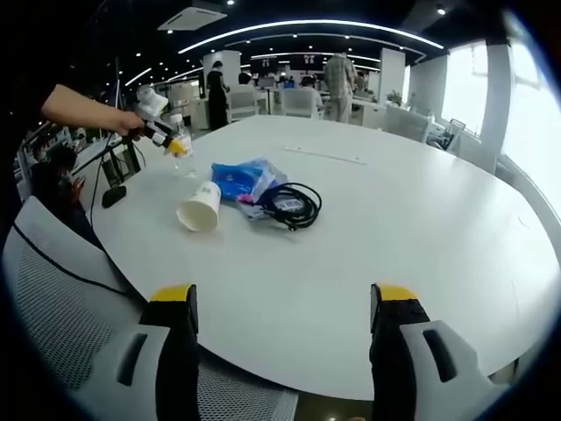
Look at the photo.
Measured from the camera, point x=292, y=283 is 22.8 cm away.
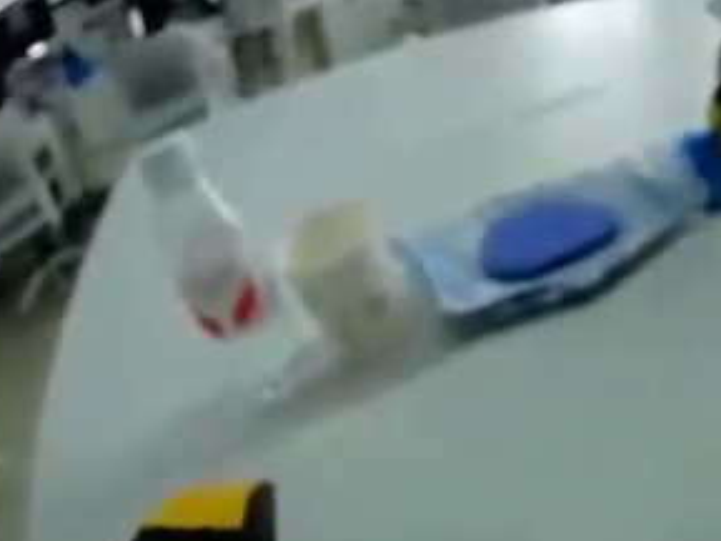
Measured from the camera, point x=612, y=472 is 22.4 cm away.
